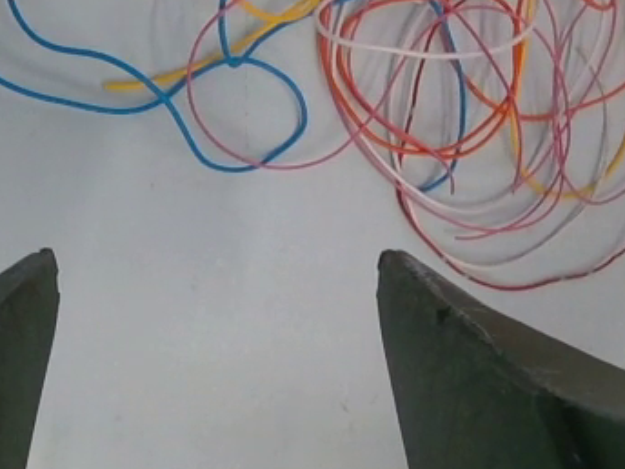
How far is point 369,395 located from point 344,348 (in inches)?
0.93

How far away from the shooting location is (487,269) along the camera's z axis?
0.306 m

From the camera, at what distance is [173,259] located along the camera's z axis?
0.242 m

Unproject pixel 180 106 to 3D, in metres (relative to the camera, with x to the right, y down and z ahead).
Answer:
(-0.045, -0.043, 0.235)

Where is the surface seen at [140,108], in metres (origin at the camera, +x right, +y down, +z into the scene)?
(-0.057, -0.042, 0.229)

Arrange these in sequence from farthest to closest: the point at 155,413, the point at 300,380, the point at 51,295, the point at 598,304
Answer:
the point at 598,304 > the point at 300,380 > the point at 155,413 > the point at 51,295

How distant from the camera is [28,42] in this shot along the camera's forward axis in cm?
20.9

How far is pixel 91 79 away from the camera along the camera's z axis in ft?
0.721

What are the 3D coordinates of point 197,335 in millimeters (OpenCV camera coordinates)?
(-41, 35, 251)

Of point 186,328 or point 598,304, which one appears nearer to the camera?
point 186,328

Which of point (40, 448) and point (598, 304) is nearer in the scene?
point (40, 448)

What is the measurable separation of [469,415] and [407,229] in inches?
7.33

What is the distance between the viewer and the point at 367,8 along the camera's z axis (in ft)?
0.856

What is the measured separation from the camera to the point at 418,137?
0.920 ft

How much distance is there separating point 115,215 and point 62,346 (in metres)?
0.047

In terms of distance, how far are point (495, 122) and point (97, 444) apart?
0.196 m

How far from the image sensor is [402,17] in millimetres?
269

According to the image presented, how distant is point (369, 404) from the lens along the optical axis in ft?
0.949

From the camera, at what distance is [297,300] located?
0.267m

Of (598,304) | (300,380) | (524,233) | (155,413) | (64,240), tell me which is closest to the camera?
(64,240)

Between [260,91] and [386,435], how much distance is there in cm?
14.6

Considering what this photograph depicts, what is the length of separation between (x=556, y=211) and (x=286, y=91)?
0.137m

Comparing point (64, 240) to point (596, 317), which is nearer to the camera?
point (64, 240)
